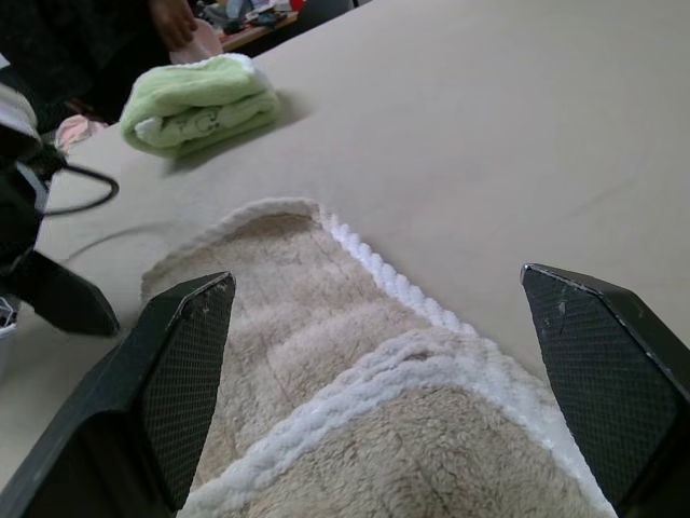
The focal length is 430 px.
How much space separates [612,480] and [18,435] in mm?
252

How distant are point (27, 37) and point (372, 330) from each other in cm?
98.7

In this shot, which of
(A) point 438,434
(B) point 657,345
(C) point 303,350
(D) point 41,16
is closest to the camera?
(B) point 657,345

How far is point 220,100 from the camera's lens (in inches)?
15.19

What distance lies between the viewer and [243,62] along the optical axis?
410 mm

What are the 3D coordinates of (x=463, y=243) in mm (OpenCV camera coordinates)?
(56, -6, 196)

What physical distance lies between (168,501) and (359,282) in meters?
0.130

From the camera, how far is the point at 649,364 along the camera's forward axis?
0.198ft

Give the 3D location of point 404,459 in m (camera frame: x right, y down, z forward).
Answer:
(0.018, 0.056, 0.117)

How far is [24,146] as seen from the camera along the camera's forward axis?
203 millimetres

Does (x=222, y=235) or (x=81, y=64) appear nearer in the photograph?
(x=222, y=235)

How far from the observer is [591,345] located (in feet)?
0.244

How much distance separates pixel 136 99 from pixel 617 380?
429 mm

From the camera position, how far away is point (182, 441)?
0.225 feet

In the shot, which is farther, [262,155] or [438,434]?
[262,155]

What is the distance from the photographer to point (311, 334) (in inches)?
6.75

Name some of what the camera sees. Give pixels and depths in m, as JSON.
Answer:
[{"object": "towel", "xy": [356, 433], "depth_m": 0.127}]

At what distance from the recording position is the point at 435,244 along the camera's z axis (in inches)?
7.97
